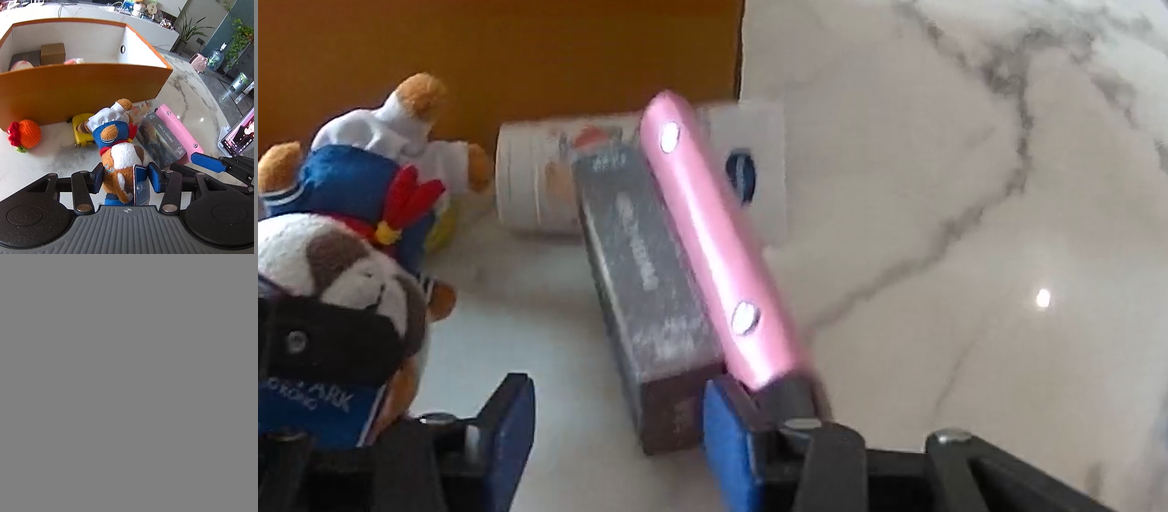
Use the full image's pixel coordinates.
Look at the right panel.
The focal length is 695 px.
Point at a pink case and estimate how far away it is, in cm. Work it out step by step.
Position in the image: (713, 240)
Edge pixels: (685, 254), (749, 225)
Size in the image = sqrt((749 - 685)^2 + (254 - 225)^2) = 70 px
Physical size ≈ 1.9 cm
Distance = focal length * physical size / size in the image = 695 * 1.9 / 70 = 18.9 cm
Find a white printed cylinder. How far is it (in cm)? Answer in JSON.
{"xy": [539, 177], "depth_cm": 25.7}
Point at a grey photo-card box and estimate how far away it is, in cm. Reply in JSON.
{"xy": [648, 314], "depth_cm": 18.3}
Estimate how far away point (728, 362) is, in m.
0.168
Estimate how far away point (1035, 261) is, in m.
0.259
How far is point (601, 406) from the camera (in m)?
0.226
